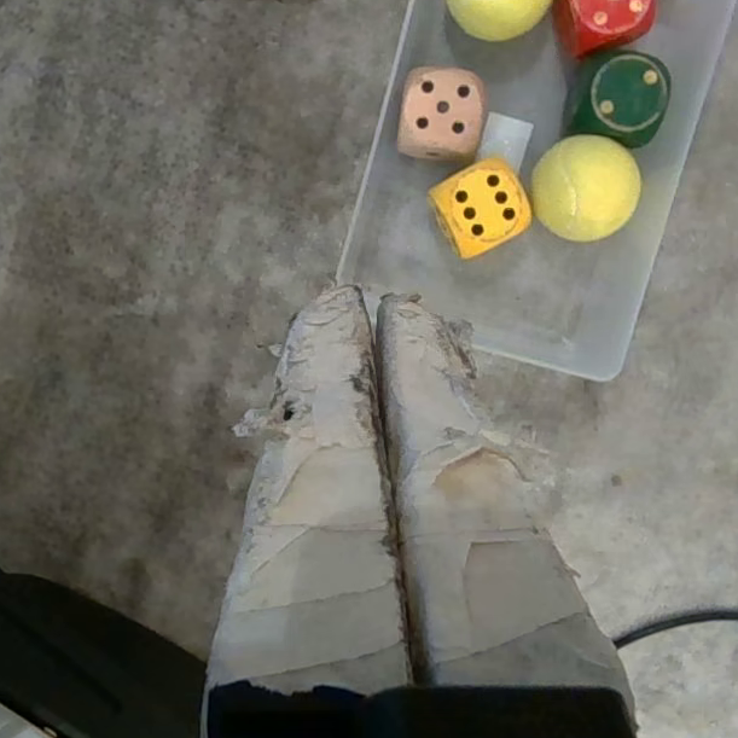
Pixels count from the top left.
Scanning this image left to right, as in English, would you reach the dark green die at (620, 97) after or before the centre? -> After.
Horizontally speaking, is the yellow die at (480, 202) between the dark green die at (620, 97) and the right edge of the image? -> No.
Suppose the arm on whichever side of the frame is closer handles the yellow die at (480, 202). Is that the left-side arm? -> No.
